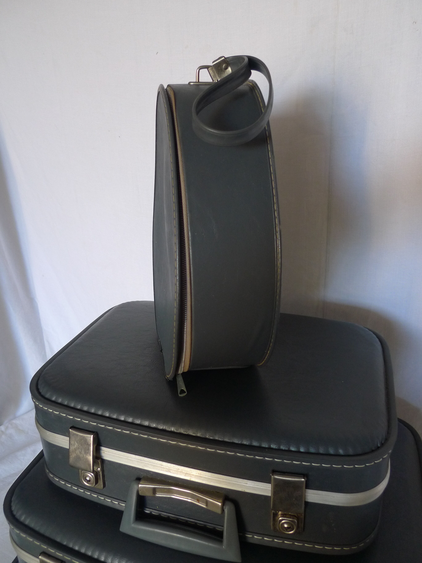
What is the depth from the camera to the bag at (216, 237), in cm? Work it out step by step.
Opposite edges: (220, 58), (220, 368)
Physical span across the view ~ 36.1 cm
Span in pixels = 368 - 58 = 310 px
Focal length ~ 450 px
Depth = focal length * physical span / span in pixels = 450 * 36.1 / 310 = 52.4 cm
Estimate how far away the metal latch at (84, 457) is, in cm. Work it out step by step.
Opposite edges: (81, 429), (88, 486)
Physical span across the view ~ 6.1 cm
Span in pixels = sqrt((88 - 81)**2 + (486 - 429)**2) = 57 px
Depth = focal length * physical span / span in pixels = 450 * 6.1 / 57 = 48.2 cm
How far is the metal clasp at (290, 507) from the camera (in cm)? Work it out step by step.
Opposite edges: (288, 473), (286, 534)
Physical span across the view ~ 5.7 cm
Span in pixels = sqrt((288 - 286)**2 + (534 - 473)**2) = 61 px
Depth = focal length * physical span / span in pixels = 450 * 5.7 / 61 = 42.0 cm
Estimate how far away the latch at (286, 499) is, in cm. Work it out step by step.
Opposite edges: (288, 473), (286, 533)
Physical span across the view ~ 5.7 cm
Span in pixels = sqrt((288 - 286)**2 + (533 - 473)**2) = 60 px
Depth = focal length * physical span / span in pixels = 450 * 5.7 / 60 = 42.8 cm
